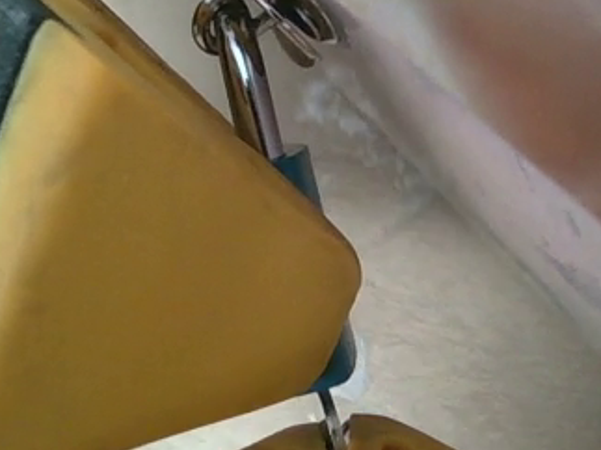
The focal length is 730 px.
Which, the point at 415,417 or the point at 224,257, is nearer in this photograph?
the point at 224,257

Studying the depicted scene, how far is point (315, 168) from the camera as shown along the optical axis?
0.16 metres

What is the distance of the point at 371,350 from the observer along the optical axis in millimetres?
144

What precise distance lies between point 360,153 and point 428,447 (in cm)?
8.5

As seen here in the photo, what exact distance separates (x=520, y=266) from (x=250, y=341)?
0.262 feet

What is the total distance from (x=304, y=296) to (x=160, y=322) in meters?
0.02

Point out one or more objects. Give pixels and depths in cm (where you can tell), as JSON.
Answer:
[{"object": "padlock", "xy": [302, 181]}, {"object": "key", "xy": [333, 432], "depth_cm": 8.9}]

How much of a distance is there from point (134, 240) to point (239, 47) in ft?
0.13

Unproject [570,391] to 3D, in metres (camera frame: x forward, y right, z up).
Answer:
(0.126, 0.047, -0.029)

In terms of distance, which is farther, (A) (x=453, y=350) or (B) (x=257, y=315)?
(A) (x=453, y=350)

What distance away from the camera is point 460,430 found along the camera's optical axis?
0.434 feet

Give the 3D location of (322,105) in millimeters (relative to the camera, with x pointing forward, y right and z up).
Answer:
(166, 5, 27)

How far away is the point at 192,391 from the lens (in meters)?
0.07

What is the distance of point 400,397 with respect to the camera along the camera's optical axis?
0.456 ft

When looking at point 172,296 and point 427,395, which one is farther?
point 427,395

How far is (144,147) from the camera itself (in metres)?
0.05

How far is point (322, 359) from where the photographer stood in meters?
0.08

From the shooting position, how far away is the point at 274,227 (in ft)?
0.21
